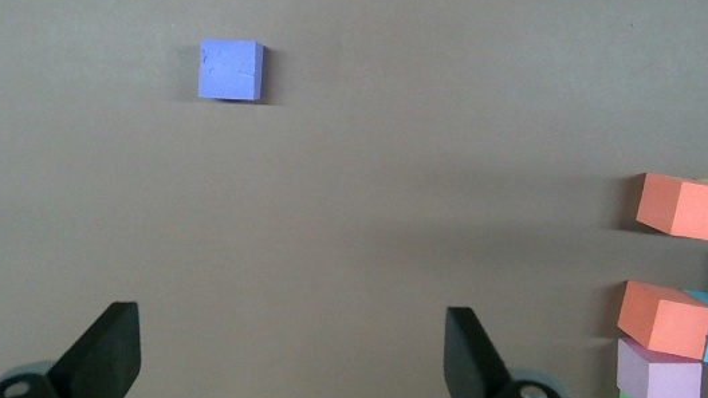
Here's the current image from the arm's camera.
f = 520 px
Suppose the image is rotated 180 degrees. Which of the purple block at 653,378 or the blue block at 231,63 would end up nearer the top edge?
the purple block
In 'from the camera, the blue block at 231,63 is on the ___ of the orange block at 665,319', which option is incorrect, left or right?
right
With y growing downward, would a filter keeping objects whose y is greater than the y of the blue block at 231,63 keep the purple block at 653,378?
yes
If a robot that mixes up left and right were told to grab the one on the left in this view, which of the blue block at 231,63 or the purple block at 653,378 would it grab?
the purple block
